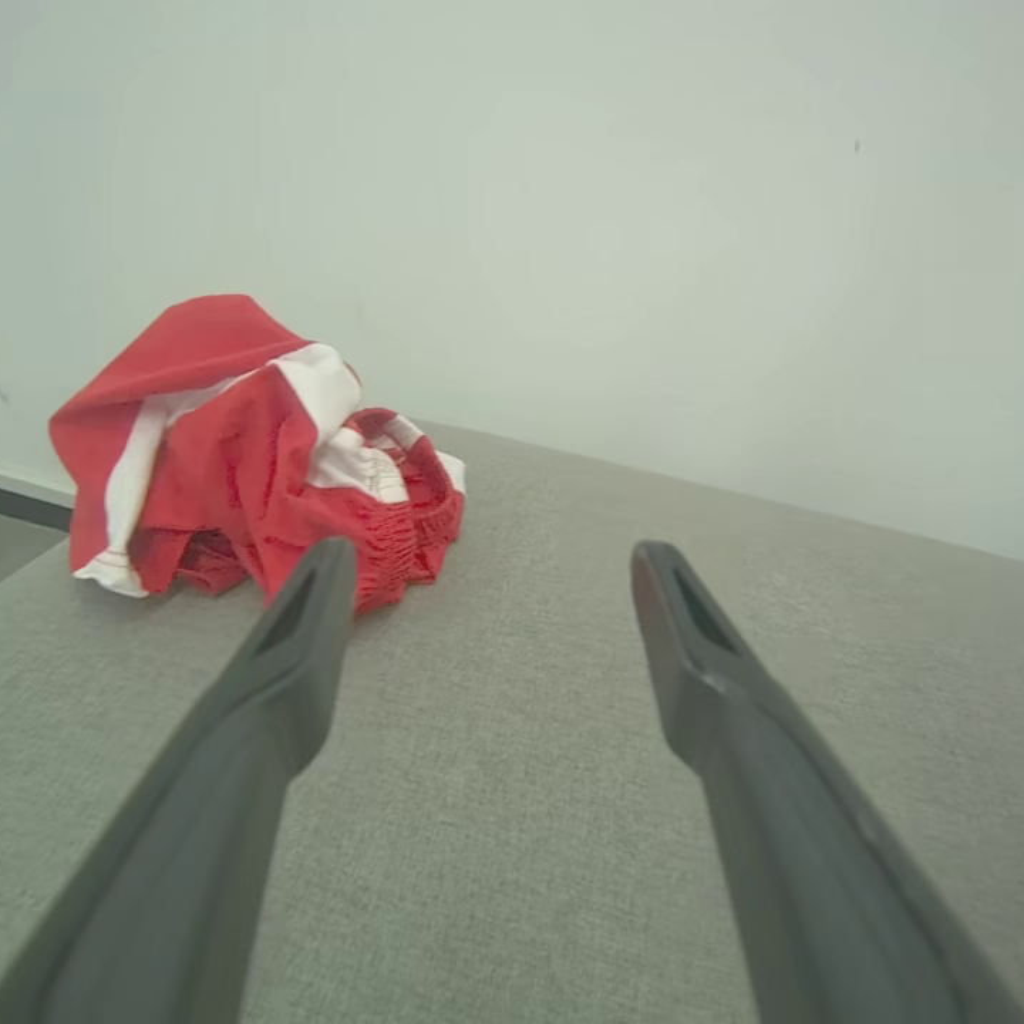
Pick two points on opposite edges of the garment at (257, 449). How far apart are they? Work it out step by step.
Physical size ≈ 12.2 cm
Edges: (250, 575), (266, 313)
Size in the image = √((266 − 250)² + (575 − 313)²) = 262 px
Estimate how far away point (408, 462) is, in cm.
35.6
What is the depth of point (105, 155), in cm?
67.3
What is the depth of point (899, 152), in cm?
52.6
